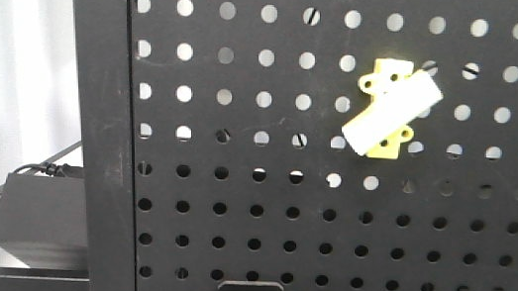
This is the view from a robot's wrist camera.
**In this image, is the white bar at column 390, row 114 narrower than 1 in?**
Yep

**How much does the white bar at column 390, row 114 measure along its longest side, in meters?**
Approximately 0.036 m

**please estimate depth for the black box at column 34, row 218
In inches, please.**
Approximately 10.0 in

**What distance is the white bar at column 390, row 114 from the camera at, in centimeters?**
Approximately 17.8 cm

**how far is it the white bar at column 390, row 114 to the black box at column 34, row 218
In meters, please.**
Approximately 0.186 m

